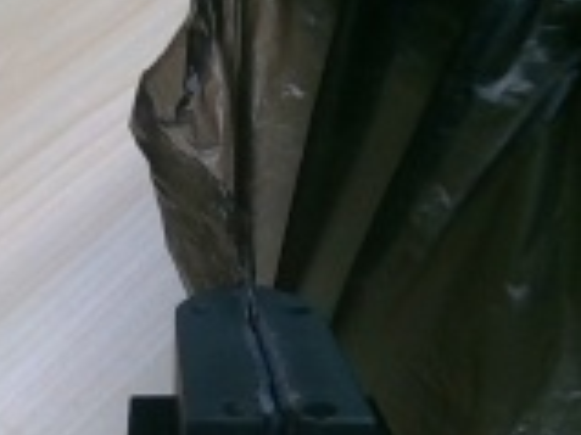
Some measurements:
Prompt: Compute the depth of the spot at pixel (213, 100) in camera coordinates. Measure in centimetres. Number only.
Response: 16.2

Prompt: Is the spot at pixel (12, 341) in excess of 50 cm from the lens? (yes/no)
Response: no

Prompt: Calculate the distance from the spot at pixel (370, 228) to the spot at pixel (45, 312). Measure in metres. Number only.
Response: 0.176

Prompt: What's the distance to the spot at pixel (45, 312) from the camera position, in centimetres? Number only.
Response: 28.6

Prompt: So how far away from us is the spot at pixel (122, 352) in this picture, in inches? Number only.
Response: 11.0

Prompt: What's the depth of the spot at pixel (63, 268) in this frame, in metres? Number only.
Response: 0.301

